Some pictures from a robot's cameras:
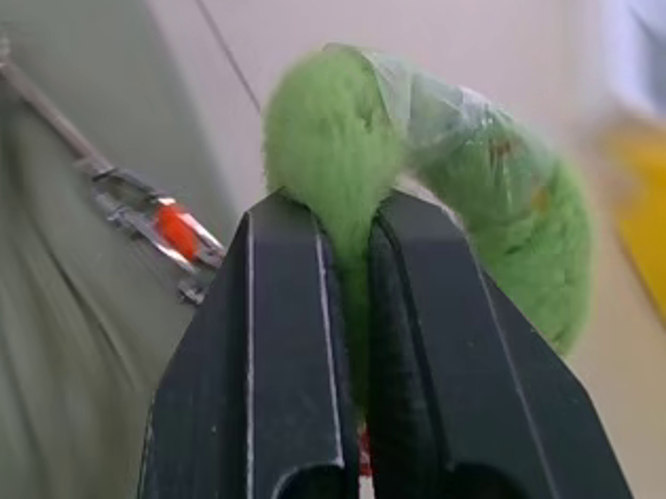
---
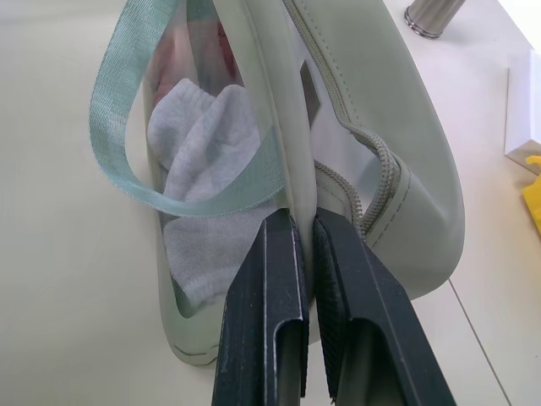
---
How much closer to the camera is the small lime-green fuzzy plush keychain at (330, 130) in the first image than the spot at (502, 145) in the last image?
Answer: 30.4 cm
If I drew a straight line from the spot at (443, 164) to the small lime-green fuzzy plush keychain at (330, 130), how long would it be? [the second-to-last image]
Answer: 2.3 cm
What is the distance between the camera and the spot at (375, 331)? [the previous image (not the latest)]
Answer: 7.8 cm
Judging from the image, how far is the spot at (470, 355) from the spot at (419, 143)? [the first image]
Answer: 3.7 cm
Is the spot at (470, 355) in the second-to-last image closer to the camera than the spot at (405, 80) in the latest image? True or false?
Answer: true
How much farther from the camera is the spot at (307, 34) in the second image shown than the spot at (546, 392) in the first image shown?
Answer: 5.3 cm
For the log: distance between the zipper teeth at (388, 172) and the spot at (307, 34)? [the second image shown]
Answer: 6.2 cm
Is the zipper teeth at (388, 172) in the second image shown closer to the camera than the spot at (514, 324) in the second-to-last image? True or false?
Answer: false
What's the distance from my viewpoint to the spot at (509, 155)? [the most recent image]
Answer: 38.1 cm
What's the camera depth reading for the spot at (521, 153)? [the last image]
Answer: 37.4 cm
